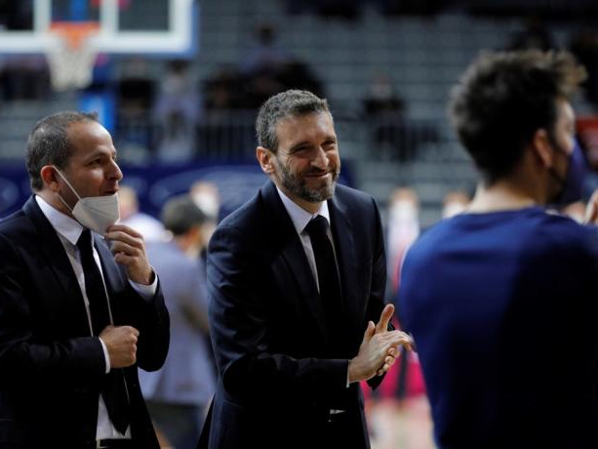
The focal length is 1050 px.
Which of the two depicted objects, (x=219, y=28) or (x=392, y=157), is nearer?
(x=392, y=157)

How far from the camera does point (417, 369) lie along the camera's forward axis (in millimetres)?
11697

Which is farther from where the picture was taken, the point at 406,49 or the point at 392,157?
the point at 406,49

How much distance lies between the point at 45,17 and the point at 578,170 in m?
11.7

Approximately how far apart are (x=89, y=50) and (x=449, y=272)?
1132 centimetres

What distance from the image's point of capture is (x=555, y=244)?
2.33 metres

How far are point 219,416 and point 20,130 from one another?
1482 centimetres

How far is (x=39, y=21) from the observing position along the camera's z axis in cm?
1321

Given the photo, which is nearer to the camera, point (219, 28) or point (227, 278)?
point (227, 278)

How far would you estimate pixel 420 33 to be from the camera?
19368mm

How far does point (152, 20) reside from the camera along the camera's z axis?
42.7 ft

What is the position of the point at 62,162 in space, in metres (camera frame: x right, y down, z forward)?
(-0.73, -0.19, 3.26)

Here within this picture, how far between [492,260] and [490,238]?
2.0 inches

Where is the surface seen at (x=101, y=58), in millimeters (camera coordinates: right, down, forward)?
(-2627, -2217, 13990)

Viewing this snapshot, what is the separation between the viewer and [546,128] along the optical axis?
2.40m

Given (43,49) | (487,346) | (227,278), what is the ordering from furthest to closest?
(43,49), (227,278), (487,346)

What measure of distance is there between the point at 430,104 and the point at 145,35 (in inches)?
275

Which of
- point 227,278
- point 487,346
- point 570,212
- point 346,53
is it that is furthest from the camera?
point 346,53

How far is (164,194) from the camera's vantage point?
47.9 feet

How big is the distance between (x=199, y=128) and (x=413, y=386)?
583 centimetres

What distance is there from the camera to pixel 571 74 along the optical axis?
242 centimetres

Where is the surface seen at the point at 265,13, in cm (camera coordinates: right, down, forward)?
(-63, -401, 1991)

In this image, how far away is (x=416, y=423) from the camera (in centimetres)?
997
